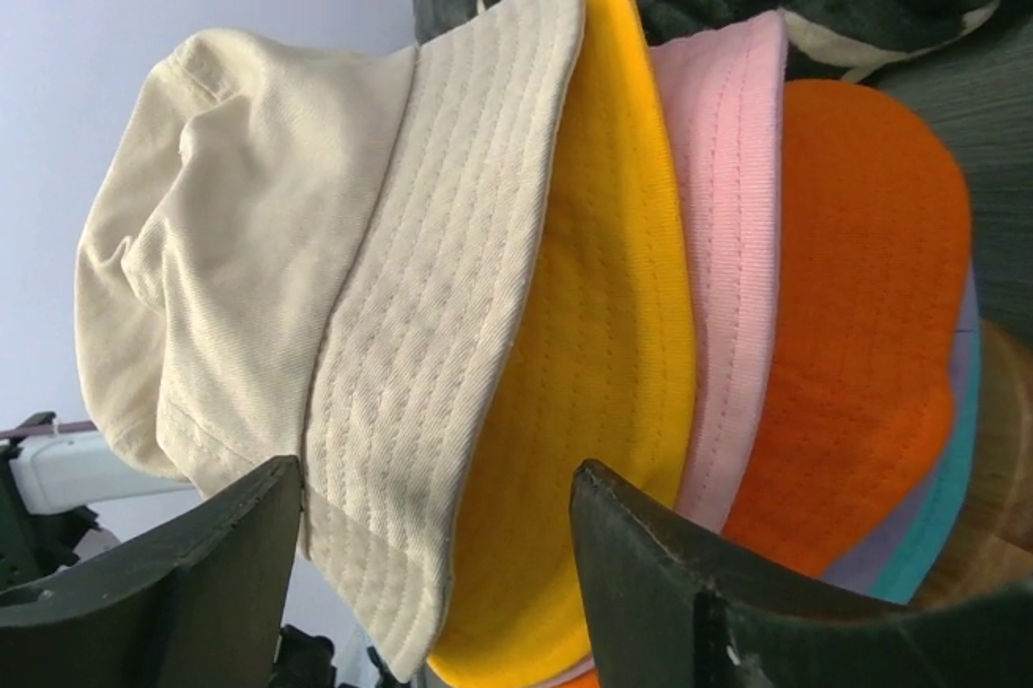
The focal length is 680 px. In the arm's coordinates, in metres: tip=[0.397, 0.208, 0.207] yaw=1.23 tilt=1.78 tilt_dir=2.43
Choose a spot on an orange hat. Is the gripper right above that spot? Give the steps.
Orange hat: pixel (873, 315)
Where the gripper would land: (431, 468)
Error right in the picture ≈ 0.076 m
Error up in the picture ≈ 0.032 m
Picture right, in the arm's axes = (cos(yaw), sin(yaw)) = (cos(1.23), sin(1.23)) = (0.334, 0.942)
Picture up, in the arm's axes = (-sin(yaw), cos(yaw)) = (-0.942, 0.334)
Move = error right × picture right + error up × picture up = 0.076 × (0.334, 0.942) + 0.032 × (-0.942, 0.334) = (-0.005, 0.082) m
Goal = tip + move = (0.397, 0.208) + (-0.005, 0.082) = (0.392, 0.290) m
Length of the move = √((-0.005)² + 0.082²) = 0.082 m
Lined up (within 0.02 m)? 0.082 ≥ 0.02, so no
